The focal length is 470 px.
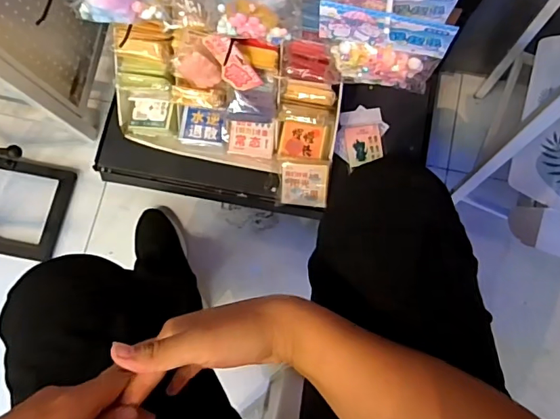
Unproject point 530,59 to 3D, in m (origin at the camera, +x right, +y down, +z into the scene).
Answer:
(0.469, -0.281, 0.847)

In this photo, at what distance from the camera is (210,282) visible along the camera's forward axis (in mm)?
1077

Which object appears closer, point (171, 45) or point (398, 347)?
point (398, 347)

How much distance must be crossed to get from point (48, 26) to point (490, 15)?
88.4cm

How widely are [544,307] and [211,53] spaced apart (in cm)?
86.0

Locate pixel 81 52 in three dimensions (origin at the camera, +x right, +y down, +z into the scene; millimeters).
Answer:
(-429, -344, 1038)

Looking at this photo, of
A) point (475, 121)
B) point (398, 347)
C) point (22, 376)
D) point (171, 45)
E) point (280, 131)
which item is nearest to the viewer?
point (398, 347)

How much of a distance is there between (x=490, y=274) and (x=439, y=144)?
12.66 inches

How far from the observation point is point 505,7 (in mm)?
883

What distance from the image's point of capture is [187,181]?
39.98 inches

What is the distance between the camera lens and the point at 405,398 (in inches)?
13.96

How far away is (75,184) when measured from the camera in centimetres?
112.5

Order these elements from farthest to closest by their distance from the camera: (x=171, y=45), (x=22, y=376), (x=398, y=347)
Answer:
(x=171, y=45) → (x=22, y=376) → (x=398, y=347)

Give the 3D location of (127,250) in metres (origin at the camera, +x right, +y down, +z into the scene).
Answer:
(-0.337, 0.088, 1.081)

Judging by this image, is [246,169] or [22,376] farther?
[246,169]

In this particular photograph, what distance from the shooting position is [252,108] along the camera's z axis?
85.7 centimetres

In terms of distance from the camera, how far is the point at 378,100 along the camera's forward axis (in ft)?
3.21

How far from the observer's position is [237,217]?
43.21 inches

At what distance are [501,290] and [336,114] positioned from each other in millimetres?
550

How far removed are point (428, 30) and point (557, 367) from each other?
87.9cm

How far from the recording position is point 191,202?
1108mm

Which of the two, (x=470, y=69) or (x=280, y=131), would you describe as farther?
(x=470, y=69)

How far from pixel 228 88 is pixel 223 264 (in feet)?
1.33
